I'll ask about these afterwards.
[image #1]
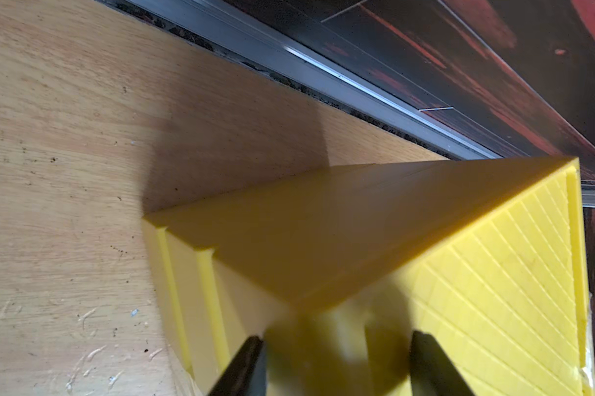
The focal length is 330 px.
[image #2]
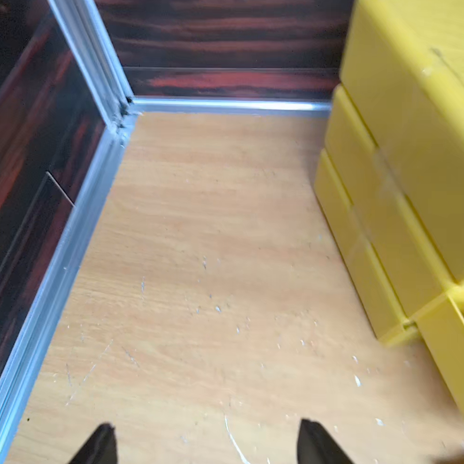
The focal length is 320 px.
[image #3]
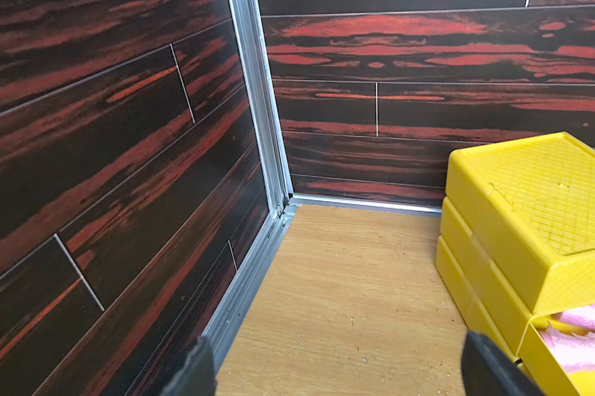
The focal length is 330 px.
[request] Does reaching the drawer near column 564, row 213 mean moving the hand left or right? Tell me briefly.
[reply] Right!
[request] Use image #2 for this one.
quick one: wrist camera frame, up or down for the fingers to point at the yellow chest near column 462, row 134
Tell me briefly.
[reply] Up, in the image.
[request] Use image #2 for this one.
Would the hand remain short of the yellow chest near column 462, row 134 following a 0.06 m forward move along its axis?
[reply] Yes.
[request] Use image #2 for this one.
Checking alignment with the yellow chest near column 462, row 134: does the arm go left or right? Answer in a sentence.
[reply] Pretty sure it's right.
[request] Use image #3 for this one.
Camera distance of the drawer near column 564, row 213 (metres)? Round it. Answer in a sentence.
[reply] It's about 0.35 m away.
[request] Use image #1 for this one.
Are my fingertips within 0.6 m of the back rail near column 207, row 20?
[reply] Yes.
